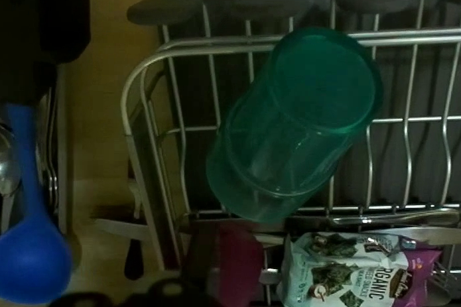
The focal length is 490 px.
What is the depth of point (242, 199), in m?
0.345
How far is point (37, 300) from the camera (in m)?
0.479
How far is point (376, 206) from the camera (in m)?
0.450
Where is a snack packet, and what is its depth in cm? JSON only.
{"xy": [356, 273], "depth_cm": 43.7}
